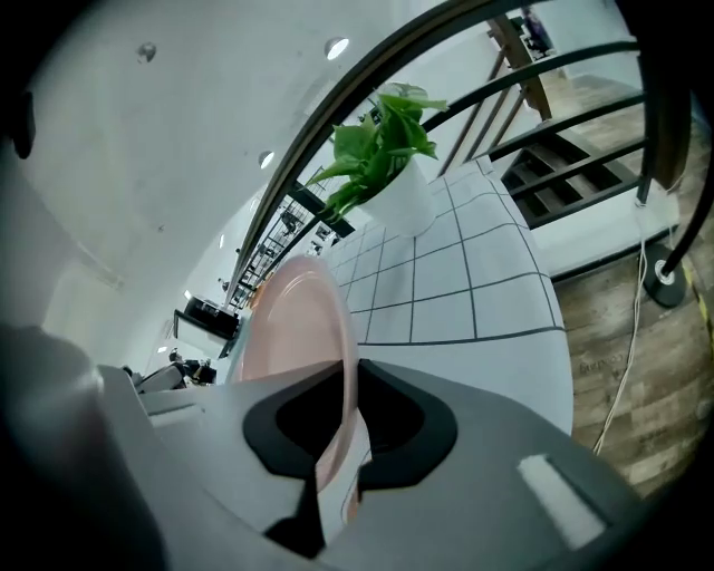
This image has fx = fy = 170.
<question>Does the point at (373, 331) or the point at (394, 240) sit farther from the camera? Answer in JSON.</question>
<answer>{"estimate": "point at (394, 240)"}</answer>
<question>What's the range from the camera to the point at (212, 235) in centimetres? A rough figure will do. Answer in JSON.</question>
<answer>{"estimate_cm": 347}</answer>
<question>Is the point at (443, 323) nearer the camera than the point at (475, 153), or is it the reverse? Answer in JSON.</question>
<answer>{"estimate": "point at (443, 323)"}</answer>
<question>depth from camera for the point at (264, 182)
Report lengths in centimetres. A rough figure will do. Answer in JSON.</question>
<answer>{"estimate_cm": 459}</answer>
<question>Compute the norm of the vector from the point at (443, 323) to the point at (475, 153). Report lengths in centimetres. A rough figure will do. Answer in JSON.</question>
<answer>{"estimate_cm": 208}</answer>
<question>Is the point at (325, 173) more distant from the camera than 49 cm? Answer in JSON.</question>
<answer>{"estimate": false}</answer>
